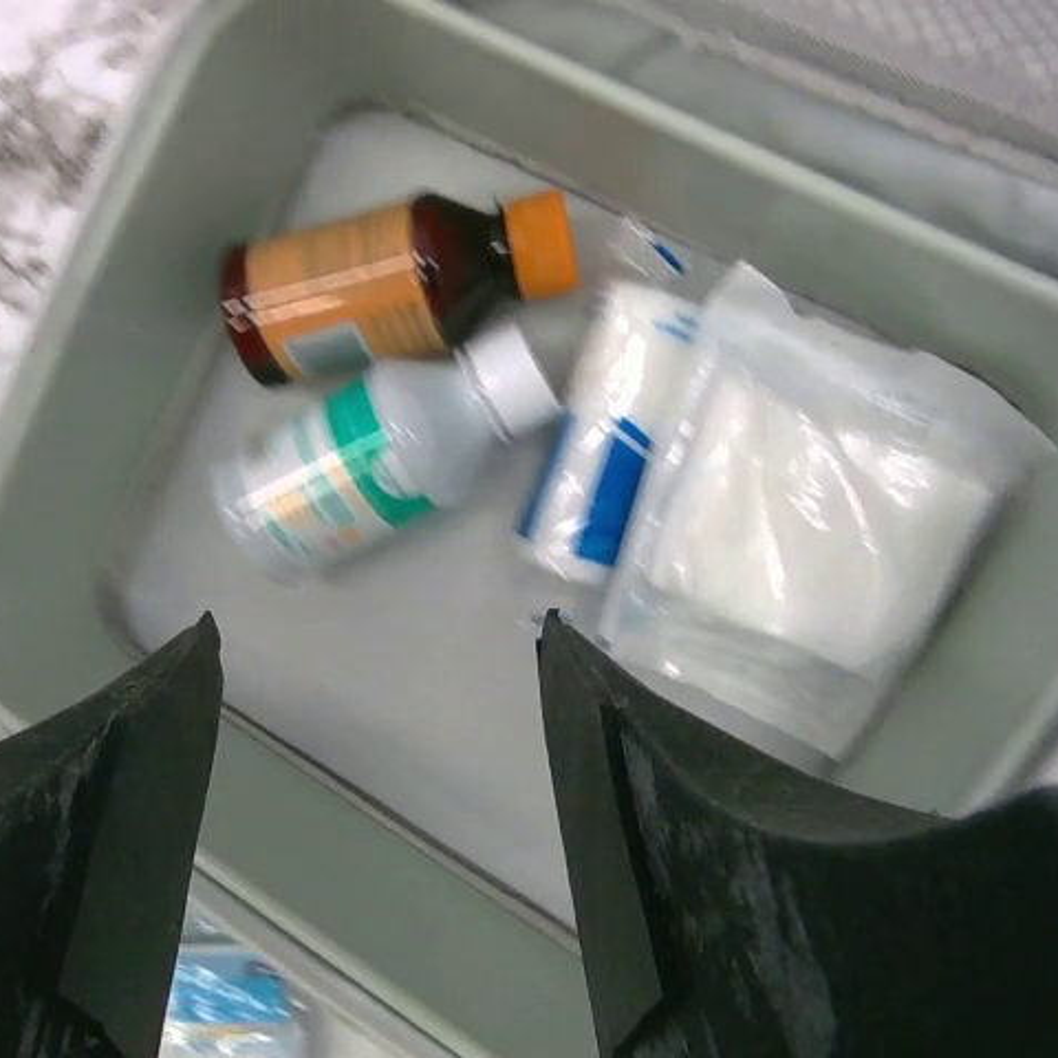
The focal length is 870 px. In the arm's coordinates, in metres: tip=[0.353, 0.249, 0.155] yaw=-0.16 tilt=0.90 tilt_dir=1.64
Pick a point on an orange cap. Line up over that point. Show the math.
Orange cap: at (536, 219)
Spot straight below the gripper: (508, 591)
Gap right in the picture: about 0.016 m
Gap up in the picture: about 0.103 m
Picture right, in the arm's axes = (cos(yaw), sin(yaw)) = (cos(-0.16), sin(-0.16)) = (0.987, -0.159)
Picture up, in the arm's axes = (-sin(yaw), cos(yaw)) = (0.159, 0.987)
Move = gap right * picture right + gap up * picture up = 0.016 * (0.987, -0.159) + 0.103 * (0.159, 0.987) = (0.032, 0.099) m
New position = tip + move = (0.353, 0.249) + (0.032, 0.099) = (0.385, 0.348) m
Distance to move = sqrt(0.032^2 + 0.099^2) = 0.104 m
Lined up already (within 0.02 m)? 0.104 >= 0.02, so no
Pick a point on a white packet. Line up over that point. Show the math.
White packet: at (827, 490)
Spot straight below the gripper: (508, 591)
Gap right in the picture: about 0.090 m
Gap up in the picture: about 0.029 m
Picture right, in the arm's axes = (cos(yaw), sin(yaw)) = (cos(-0.16), sin(-0.16)) = (0.987, -0.159)
Picture up, in the arm's axes = (-sin(yaw), cos(yaw)) = (0.159, 0.987)
Move = gap right * picture right + gap up * picture up = 0.090 * (0.987, -0.159) + 0.029 * (0.159, 0.987) = (0.093, 0.014) m
New position = tip + move = (0.353, 0.249) + (0.093, 0.014) = (0.446, 0.263) m
Distance to move = sqrt(0.093^2 + 0.014^2) = 0.094 m
Lined up already (within 0.02 m)? 0.094 >= 0.02, so no
